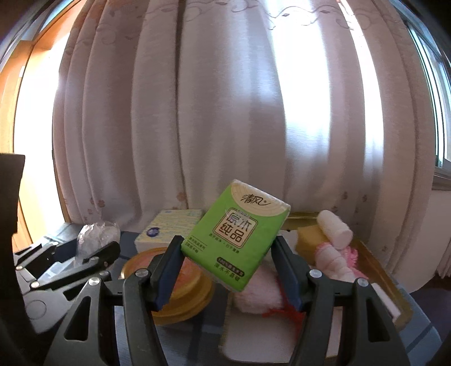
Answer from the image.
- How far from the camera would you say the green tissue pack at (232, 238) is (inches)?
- About 4.0 inches
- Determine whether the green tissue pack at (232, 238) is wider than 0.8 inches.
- Yes
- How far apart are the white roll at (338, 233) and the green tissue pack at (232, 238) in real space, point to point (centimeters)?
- About 19.3 centimeters
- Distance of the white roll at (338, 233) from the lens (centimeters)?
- About 20.8 centimeters
